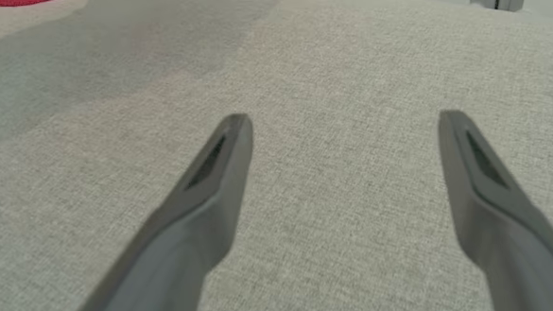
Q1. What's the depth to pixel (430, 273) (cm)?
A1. It's roughly 18.4 cm from the lens.

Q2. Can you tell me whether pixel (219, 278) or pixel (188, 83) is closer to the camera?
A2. The closer one is pixel (219, 278).

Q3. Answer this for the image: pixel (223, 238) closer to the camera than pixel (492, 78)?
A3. yes

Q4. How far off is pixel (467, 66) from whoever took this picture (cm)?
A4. 28.1 cm or so.

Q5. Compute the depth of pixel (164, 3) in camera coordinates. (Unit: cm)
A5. The camera is 40.7 cm from pixel (164, 3).

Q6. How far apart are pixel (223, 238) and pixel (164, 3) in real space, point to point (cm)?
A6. 36.0 cm

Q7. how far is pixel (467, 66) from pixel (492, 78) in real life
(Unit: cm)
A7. Close to 1.9 cm.

